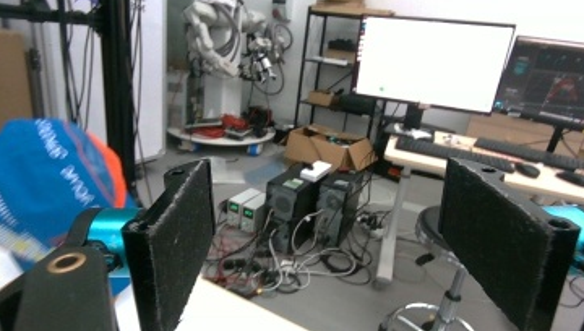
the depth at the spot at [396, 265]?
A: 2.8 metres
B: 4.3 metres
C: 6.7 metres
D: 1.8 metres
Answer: D
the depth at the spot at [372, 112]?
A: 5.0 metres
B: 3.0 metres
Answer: B
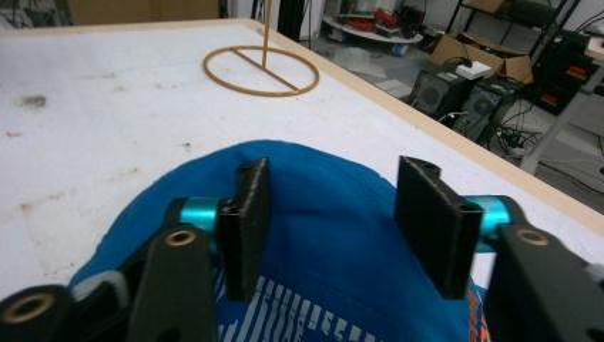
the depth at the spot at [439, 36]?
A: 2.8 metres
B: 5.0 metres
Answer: A
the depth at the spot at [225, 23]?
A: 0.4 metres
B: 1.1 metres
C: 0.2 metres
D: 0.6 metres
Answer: D
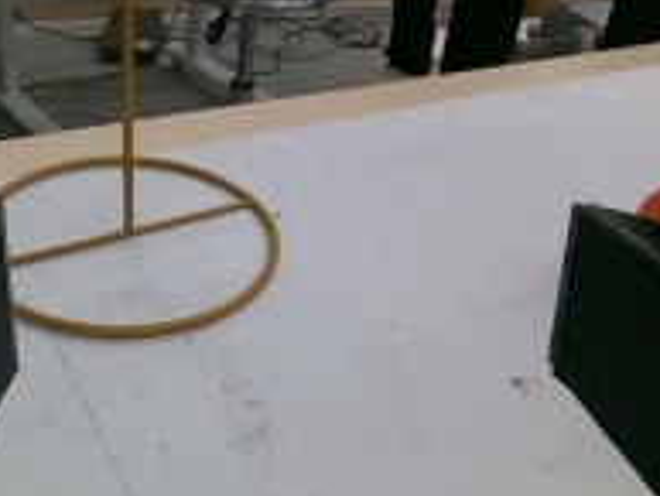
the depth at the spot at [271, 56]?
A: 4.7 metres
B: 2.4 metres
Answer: B
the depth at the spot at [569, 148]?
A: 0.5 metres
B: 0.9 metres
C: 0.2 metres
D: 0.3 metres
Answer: A
